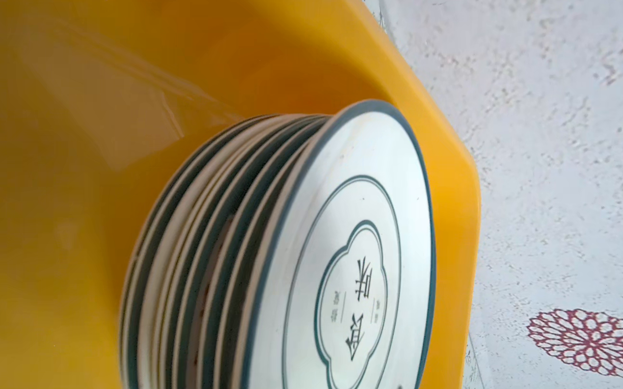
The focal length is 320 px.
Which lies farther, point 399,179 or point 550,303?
point 550,303

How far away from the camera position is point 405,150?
0.541 feet

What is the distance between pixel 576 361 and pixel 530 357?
0.074m

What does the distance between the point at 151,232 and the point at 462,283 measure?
0.791 ft

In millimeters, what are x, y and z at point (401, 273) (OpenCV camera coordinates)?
(53, 44, 185)

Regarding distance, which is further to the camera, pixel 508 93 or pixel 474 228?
pixel 508 93

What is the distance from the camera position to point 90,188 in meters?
0.121

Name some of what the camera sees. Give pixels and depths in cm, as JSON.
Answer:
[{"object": "top plate", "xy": [335, 291], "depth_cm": 13.1}]

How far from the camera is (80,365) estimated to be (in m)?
0.116

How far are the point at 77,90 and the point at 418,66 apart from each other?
0.306 metres

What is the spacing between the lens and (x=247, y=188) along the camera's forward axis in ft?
0.349

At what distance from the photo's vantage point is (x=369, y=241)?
0.151 metres

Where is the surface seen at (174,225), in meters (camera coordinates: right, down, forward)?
(-0.045, 0.010, 0.107)

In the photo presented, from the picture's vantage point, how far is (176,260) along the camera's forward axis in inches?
3.95

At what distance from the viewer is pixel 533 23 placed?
10.70 inches

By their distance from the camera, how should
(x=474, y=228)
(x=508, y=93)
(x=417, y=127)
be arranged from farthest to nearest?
(x=508, y=93), (x=474, y=228), (x=417, y=127)

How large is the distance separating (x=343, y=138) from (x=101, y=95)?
0.089 metres

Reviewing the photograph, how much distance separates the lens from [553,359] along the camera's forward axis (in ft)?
1.772
